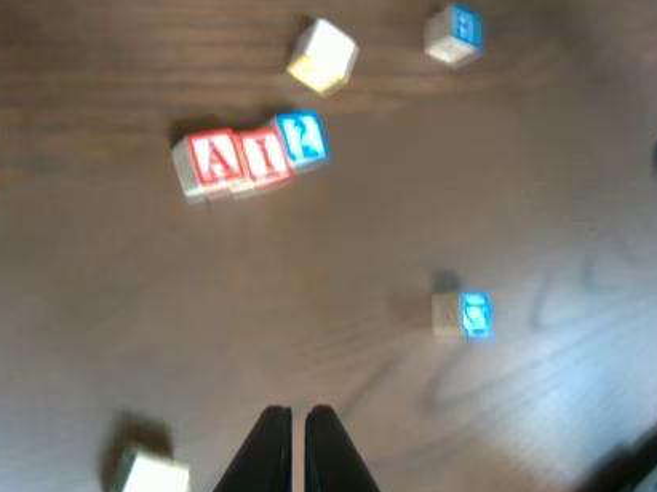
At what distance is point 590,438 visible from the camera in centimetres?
49.9

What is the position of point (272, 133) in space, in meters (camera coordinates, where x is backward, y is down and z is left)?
(-0.314, -0.068, 0.035)

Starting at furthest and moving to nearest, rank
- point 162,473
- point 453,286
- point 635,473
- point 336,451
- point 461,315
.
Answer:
point 635,473 > point 453,286 > point 461,315 > point 162,473 > point 336,451

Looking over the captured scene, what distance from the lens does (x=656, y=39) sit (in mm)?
654

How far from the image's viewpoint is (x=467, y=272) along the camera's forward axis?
0.43m

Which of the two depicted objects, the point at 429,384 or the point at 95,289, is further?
the point at 429,384

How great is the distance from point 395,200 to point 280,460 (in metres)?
0.34

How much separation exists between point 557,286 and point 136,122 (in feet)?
1.30

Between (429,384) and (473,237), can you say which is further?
(473,237)

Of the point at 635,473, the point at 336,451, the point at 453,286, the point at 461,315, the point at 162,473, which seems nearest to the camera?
the point at 336,451

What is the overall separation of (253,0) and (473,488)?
15.76 inches

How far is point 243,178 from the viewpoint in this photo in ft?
0.99

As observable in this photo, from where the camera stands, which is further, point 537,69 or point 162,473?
point 537,69

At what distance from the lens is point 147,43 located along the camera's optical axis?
0.31 meters

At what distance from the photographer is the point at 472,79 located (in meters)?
0.47

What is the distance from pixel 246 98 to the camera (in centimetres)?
34.2

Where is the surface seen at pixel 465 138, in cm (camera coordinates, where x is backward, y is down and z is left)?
(-45.2, -9.2, -11.6)

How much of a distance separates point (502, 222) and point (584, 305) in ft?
0.43

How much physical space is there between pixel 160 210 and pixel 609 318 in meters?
0.46

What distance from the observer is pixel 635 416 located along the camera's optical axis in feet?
1.78

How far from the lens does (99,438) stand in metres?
0.27

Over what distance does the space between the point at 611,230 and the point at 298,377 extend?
0.39m

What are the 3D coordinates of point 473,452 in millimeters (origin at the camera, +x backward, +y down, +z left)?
(-418, 164, -114)
